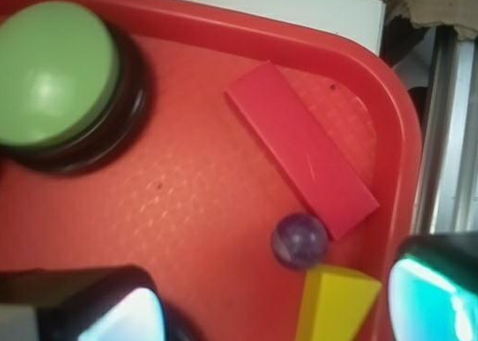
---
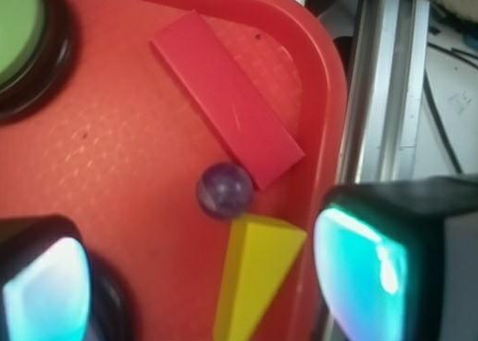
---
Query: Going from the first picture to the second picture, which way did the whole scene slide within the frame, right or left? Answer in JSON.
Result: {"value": "left"}
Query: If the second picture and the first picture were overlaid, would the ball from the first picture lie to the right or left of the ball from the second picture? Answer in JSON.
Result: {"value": "right"}
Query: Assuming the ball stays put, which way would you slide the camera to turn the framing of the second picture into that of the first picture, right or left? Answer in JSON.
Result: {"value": "left"}
